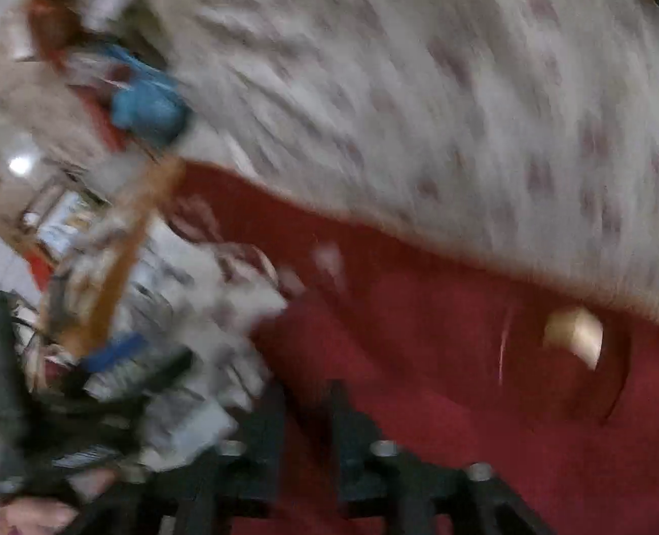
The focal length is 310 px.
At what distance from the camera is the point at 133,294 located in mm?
382

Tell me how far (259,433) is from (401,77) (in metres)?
0.28

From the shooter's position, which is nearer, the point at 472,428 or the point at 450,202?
the point at 472,428

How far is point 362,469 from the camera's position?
7.1 centimetres

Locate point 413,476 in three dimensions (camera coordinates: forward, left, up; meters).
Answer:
(0.063, -0.023, -0.051)

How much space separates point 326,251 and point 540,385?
0.23 metres

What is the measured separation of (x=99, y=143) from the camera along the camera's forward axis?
1.03 metres

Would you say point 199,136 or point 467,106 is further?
point 199,136

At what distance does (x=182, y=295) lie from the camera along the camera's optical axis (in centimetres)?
38.9

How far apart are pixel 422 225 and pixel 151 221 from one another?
38.1 cm

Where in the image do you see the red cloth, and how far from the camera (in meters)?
(460, 388), 0.158 meters

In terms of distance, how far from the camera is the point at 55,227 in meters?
0.98

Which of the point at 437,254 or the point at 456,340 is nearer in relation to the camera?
the point at 456,340

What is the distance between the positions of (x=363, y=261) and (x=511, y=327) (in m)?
0.15

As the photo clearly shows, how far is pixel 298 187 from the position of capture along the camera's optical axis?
40.2cm

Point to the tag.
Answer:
[574, 335]

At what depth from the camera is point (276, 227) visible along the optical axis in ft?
1.27

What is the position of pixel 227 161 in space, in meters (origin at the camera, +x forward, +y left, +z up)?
(0.468, 0.160, 0.177)

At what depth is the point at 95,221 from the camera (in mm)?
468
